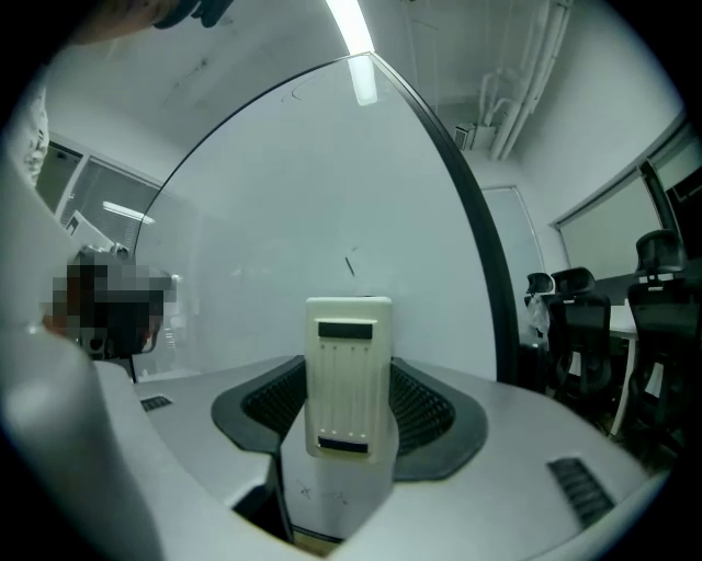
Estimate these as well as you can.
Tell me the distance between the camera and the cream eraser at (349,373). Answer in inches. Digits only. 3.5
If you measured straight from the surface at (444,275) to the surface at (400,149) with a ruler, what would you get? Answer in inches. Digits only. 5.1
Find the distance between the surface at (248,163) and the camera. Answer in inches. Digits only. 7.8
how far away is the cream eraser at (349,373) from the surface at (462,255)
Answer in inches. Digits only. 4.5
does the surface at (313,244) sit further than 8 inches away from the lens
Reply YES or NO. NO
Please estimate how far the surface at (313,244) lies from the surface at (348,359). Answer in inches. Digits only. 4.0
